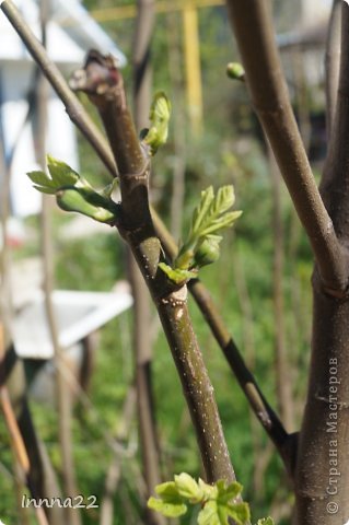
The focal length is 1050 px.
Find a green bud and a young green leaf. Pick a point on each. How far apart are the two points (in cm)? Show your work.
Green bud: at (158, 123), depth ≈ 46.8 cm
Young green leaf: at (76, 191), depth ≈ 43.7 cm
Gap in the image plane ≈ 4.7 cm
Depth gap = 46.8 - 43.7 = 3.1 cm
Distance = sqrt(gap in the image plane^2 + depth gap^2) = sqrt(4.7^2 + 3.1^2) = 5.6 cm
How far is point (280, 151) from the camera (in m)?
0.436
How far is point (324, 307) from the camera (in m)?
0.536
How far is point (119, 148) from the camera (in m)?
0.409
